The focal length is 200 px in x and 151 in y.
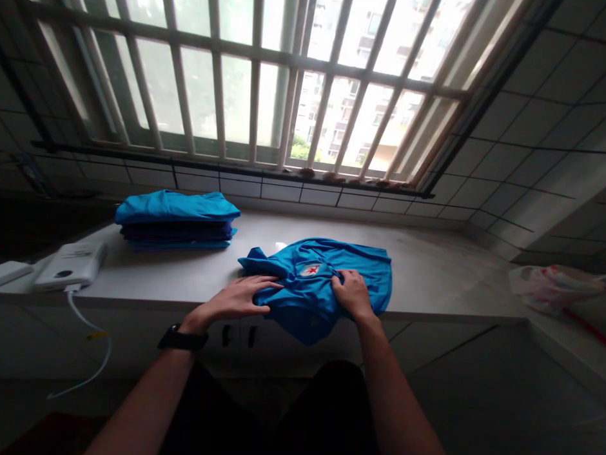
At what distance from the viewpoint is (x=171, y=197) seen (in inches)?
19.13

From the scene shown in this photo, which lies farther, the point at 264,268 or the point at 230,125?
the point at 230,125

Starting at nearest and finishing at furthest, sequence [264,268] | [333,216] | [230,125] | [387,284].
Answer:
[264,268]
[387,284]
[230,125]
[333,216]

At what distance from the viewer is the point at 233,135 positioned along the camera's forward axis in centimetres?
72.7

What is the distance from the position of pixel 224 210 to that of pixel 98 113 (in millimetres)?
568

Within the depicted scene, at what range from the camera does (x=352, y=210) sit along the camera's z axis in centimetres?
85.0

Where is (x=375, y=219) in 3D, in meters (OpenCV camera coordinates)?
(0.320, -0.043, 0.892)

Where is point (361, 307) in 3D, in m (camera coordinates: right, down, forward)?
(0.106, 0.189, 0.353)

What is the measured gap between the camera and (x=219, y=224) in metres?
0.507

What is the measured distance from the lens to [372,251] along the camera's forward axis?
60.8 cm

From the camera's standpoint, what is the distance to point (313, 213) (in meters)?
0.859

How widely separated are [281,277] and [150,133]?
72.2 centimetres

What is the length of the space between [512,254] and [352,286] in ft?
2.352

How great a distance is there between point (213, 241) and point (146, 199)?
0.182 m

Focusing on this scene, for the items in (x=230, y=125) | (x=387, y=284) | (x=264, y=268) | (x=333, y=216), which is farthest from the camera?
(x=333, y=216)

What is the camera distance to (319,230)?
0.792 metres

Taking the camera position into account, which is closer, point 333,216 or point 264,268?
point 264,268

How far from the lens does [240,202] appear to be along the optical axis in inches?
32.13

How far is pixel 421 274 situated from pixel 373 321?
302 mm

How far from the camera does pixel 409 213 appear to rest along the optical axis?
0.882 meters

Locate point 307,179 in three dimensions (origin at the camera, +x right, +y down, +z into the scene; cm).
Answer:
(1.7, -22.6, 74.9)

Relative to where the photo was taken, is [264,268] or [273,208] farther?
[273,208]

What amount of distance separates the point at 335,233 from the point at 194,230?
469mm
